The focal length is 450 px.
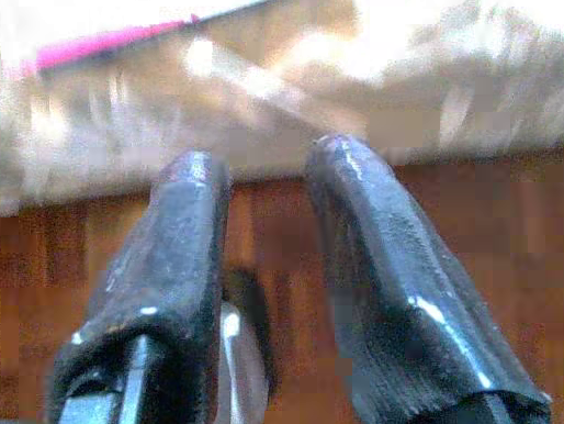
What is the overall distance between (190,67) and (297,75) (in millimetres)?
74

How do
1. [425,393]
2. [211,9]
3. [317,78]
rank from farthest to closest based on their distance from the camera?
[317,78] → [211,9] → [425,393]

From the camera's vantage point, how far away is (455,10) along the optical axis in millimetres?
274

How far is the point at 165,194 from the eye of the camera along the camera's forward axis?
0.072 meters

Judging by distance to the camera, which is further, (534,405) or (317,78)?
(317,78)

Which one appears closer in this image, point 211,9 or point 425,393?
point 425,393

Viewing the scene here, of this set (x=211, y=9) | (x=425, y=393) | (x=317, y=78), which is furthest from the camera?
(x=317, y=78)

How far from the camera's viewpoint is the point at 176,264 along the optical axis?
0.060 meters

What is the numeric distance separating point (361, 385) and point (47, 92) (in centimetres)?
30.8

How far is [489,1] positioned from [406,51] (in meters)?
0.055

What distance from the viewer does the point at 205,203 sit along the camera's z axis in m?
0.071

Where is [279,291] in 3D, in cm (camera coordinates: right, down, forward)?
(-0.7, 12.4, 69.6)

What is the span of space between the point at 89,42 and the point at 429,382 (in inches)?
10.74

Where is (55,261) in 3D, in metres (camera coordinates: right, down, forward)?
(-0.387, 0.085, 0.735)

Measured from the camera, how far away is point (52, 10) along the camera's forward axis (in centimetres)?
25.2

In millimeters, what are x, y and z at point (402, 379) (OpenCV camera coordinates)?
(17, 23, 63)

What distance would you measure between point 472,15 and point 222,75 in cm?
16.6

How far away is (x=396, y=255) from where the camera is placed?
62mm

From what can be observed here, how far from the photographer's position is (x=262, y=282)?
69.6 cm

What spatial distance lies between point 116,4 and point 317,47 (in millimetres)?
125

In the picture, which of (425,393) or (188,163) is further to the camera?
(188,163)

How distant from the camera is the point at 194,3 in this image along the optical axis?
25.0 centimetres

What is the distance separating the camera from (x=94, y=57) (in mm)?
269
